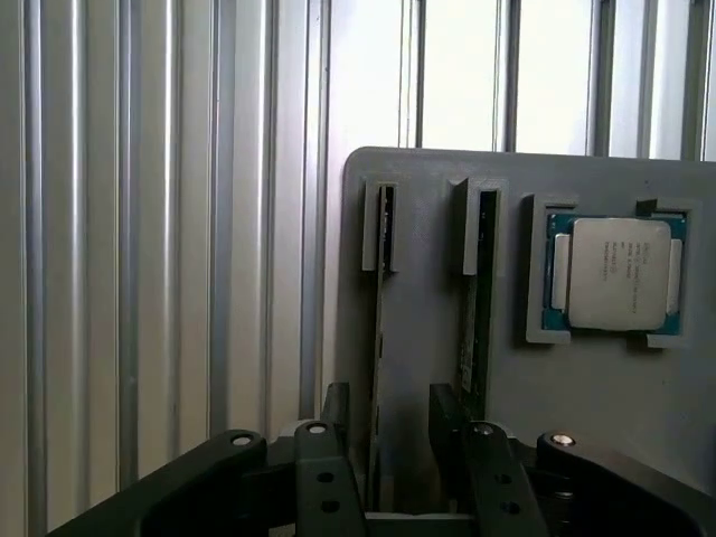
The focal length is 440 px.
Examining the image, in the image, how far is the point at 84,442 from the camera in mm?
193

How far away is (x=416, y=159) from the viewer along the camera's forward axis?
18.1 cm

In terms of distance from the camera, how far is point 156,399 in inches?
7.55

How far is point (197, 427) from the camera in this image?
19.2 centimetres

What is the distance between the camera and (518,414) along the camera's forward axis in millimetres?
182

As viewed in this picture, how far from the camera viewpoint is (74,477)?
0.193 meters

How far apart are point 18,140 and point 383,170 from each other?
0.160 meters

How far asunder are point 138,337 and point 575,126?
210mm

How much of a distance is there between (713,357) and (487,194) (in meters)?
0.121

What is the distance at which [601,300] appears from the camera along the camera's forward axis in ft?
0.547

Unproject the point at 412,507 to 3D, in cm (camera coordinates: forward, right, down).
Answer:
(18.4, 2.3, 9.8)

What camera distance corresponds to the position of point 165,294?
19.1cm

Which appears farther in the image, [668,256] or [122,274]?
[122,274]

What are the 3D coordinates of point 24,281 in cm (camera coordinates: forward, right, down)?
(19.2, -14.7, 0.3)

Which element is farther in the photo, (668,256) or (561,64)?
(561,64)

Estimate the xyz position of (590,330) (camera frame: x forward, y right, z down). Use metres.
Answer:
(0.181, 0.096, 0.024)

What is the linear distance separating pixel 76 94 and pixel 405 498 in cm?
22.4

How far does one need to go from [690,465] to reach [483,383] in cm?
10.6

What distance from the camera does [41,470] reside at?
194mm

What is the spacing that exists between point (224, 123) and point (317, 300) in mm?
86

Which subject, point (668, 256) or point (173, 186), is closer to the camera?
point (668, 256)
